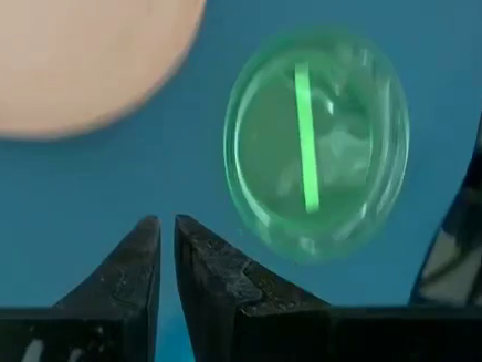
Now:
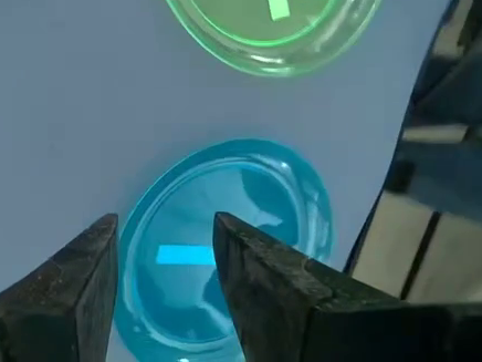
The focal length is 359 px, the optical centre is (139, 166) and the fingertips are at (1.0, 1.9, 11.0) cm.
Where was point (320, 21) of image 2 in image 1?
[345, 211]
